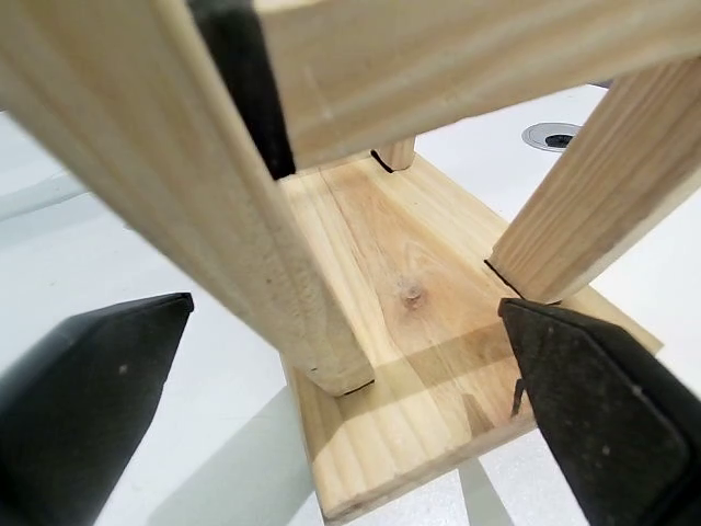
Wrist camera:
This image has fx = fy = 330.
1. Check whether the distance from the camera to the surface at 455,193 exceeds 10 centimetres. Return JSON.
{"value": true}
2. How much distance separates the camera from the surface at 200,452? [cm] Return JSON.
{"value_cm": 13.8}
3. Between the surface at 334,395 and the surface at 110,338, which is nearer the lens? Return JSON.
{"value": "surface at 110,338"}
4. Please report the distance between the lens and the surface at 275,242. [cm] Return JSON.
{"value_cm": 5.9}
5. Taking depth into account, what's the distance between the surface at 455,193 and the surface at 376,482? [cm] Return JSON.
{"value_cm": 17.4}
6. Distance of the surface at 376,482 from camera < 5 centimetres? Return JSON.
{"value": false}
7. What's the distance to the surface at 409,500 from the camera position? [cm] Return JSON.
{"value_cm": 11.5}
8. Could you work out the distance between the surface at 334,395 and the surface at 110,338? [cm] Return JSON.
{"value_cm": 7.7}
